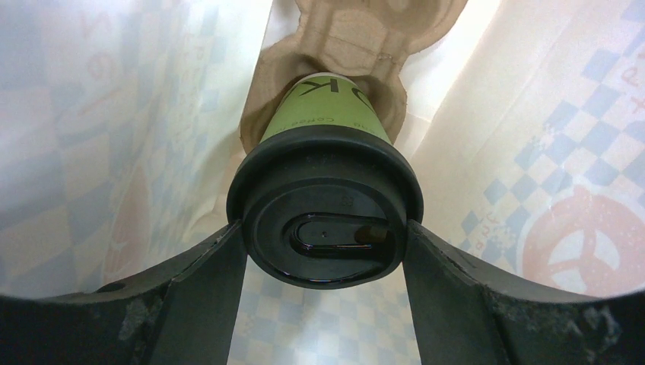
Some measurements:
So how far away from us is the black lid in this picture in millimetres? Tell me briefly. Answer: The black lid sits about 133 mm away.
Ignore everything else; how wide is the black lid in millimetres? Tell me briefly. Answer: Close to 77 mm.
